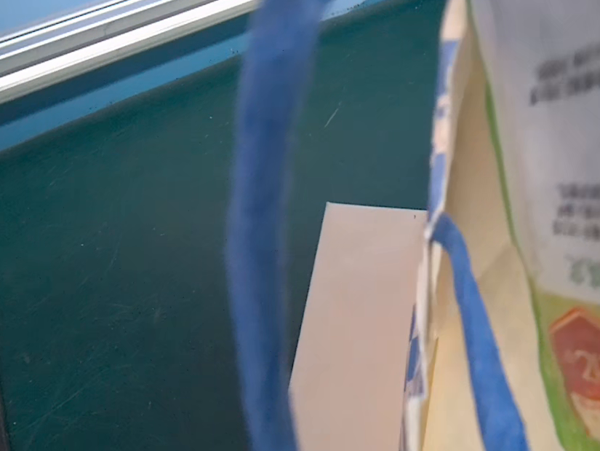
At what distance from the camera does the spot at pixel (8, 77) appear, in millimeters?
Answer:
441 mm
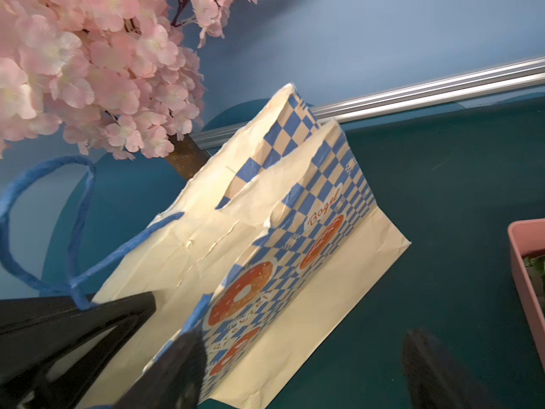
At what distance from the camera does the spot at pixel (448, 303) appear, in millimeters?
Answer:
352 mm
